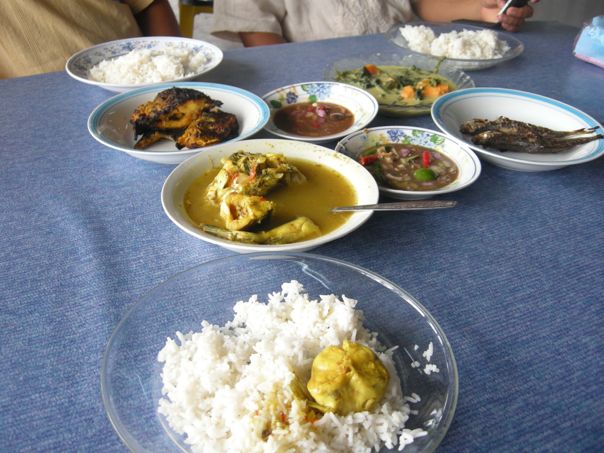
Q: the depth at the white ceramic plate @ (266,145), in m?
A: 0.549 m
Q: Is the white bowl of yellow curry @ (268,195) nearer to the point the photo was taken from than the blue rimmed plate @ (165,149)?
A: yes
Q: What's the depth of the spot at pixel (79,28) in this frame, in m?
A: 0.860 m
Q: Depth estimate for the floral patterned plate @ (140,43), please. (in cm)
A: 82.4 cm
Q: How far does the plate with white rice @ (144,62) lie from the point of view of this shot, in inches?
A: 29.1 in
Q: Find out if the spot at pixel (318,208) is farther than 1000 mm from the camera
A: no
